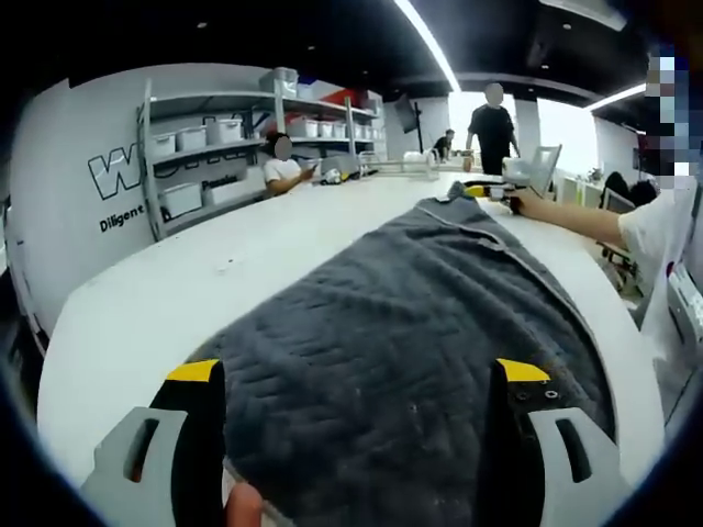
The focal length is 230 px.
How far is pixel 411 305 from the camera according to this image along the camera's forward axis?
0.211m

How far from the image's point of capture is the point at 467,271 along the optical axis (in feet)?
0.808

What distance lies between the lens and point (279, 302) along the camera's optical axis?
23.8 centimetres

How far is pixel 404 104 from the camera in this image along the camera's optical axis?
72.65 inches

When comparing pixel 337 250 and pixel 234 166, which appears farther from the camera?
pixel 234 166

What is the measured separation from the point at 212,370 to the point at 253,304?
16.2 centimetres

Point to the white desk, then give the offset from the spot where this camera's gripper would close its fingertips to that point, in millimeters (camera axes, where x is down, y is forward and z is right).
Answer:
[165, 296], offset (3, 145, -294)

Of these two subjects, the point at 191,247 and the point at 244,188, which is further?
the point at 244,188

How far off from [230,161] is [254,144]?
51.3 cm

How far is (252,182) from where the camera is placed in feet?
7.442

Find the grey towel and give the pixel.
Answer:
[428, 329]

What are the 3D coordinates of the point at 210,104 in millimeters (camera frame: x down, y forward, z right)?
(-1673, 1673, -1542)

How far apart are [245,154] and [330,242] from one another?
284.9 centimetres

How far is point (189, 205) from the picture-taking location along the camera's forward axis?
174.6 cm

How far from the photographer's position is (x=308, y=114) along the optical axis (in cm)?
326.9

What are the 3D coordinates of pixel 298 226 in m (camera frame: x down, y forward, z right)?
(-0.083, 0.522, -0.133)

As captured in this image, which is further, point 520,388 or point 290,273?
point 290,273

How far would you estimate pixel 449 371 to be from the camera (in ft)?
0.451

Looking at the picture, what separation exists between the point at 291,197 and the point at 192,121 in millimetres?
2118
